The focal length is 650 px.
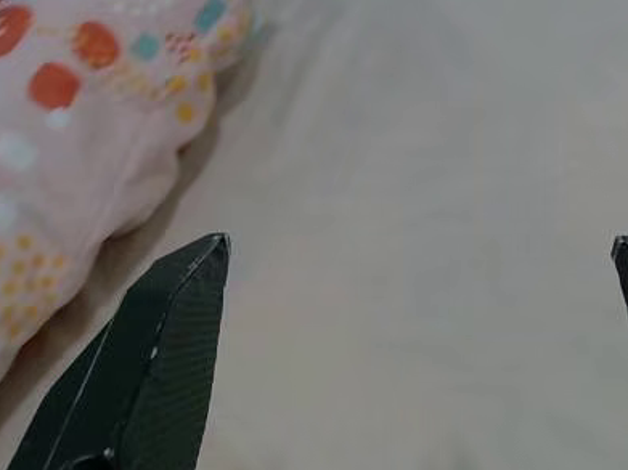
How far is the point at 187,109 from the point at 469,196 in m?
0.20

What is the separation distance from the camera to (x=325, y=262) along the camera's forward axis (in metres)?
0.41

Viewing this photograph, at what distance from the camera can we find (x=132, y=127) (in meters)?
0.42

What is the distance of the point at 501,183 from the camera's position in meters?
0.42

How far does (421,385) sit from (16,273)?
0.21 metres

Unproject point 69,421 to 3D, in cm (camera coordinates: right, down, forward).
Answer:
(-2.5, 1.9, 7.3)

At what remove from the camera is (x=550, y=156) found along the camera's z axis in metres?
0.43

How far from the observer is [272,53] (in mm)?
602

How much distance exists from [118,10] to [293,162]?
161 millimetres

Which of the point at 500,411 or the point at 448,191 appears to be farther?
the point at 448,191

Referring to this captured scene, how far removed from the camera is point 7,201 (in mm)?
351

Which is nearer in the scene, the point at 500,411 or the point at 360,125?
the point at 500,411

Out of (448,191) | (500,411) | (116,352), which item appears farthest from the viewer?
(448,191)

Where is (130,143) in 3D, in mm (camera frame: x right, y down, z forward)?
(-114, -58, 415)

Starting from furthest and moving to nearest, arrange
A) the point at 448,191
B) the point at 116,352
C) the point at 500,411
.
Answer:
1. the point at 448,191
2. the point at 500,411
3. the point at 116,352

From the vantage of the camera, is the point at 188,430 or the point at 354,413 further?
the point at 354,413

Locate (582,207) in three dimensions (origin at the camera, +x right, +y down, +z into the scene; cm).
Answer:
(16.6, -1.6, 39.1)

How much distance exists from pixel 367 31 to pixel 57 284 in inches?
14.69

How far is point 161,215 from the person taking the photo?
46.6cm

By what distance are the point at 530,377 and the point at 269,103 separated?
1.065 ft

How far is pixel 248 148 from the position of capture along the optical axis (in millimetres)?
512

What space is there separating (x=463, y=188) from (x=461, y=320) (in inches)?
4.34

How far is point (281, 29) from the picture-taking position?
2.126 ft
